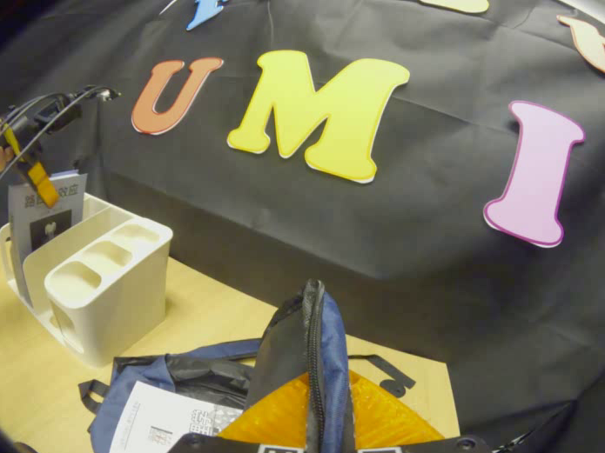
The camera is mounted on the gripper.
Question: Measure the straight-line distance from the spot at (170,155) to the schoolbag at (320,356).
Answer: ~30 inches

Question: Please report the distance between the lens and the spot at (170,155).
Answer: ~28 inches

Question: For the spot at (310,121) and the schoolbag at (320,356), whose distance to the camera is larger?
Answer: the spot at (310,121)

